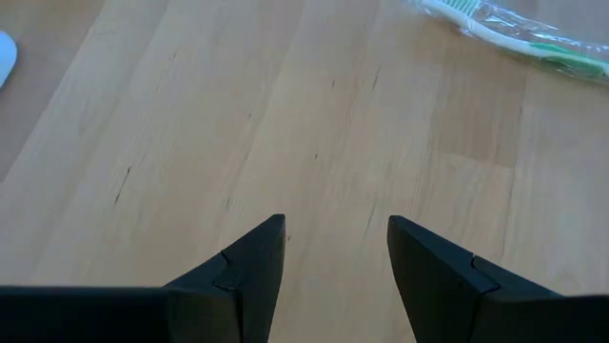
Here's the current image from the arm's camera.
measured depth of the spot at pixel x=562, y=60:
7 inches
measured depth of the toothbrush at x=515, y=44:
7 inches
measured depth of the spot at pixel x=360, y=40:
8 inches
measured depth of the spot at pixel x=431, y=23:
8 inches
